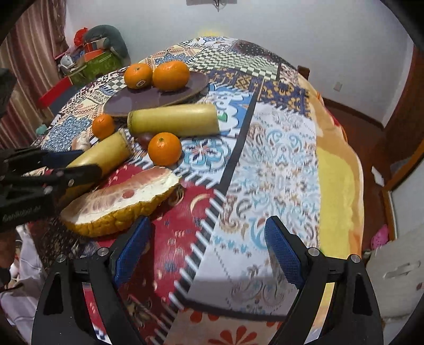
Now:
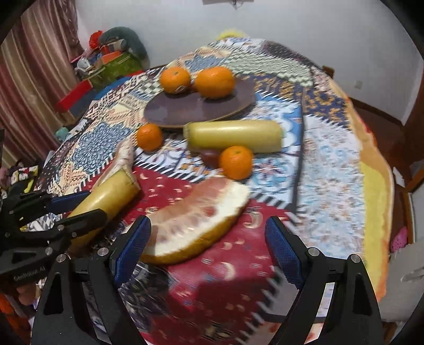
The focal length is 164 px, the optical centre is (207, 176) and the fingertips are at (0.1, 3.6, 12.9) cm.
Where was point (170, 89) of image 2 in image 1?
[132, 84]
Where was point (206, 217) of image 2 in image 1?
[122, 198]
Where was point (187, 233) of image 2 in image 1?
[102, 210]
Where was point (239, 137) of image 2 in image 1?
[174, 120]
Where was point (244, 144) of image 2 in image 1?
[179, 127]
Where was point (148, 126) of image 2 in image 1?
[102, 116]
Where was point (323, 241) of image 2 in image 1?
[260, 224]
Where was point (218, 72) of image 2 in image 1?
[173, 65]
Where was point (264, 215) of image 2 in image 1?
[188, 193]
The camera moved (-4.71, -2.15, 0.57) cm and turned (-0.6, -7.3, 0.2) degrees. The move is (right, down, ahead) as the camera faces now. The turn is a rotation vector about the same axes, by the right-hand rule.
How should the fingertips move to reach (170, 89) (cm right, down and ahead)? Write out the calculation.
In image 1: (132, 84)
Lens distortion: too large to triangulate
Estimated depth ≈ 27.9 cm
Right of the camera ≈ -7.1 cm
Down from the camera ≈ -16.6 cm
From the fingertips = (right, down, depth) − fingertips = (-7.1, -16.6, 27.9) − (0.1, 3.6, 12.9) = (-7.2, -20.2, 15.0) cm
Is that point where the fingertips would close? no
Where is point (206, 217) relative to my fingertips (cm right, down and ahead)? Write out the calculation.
In image 1: (122, 198)
Lens distortion: too large to triangulate
Estimated depth ≈ 11.9 cm
Right of the camera = (x − centre x) × depth / focal length = (206 − 207) × 11.9 / 164 = -0.1 cm
Down from the camera = (y − centre y) × depth / focal length = (217 − 176) × 11.9 / 164 = 3.0 cm
From the fingertips = (right, down, depth) − fingertips = (-0.1, 3.0, 11.9) − (0.1, 3.6, 12.9) = (-0.2, -0.6, -1.0) cm
Is that point where the fingertips would close? yes
